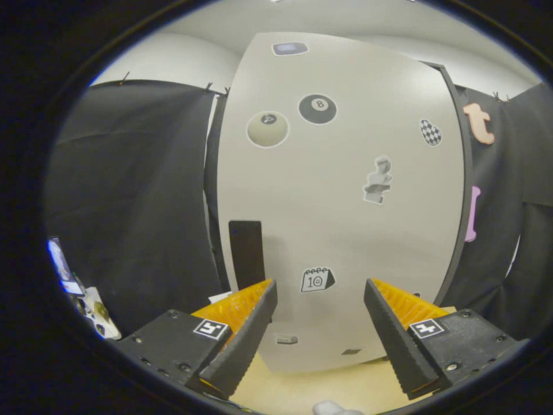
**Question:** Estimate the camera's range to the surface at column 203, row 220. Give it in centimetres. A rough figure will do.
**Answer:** 108 centimetres

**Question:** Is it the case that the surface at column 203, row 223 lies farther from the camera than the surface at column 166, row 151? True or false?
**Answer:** true

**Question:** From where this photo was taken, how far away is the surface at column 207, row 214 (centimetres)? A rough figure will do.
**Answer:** 113 centimetres

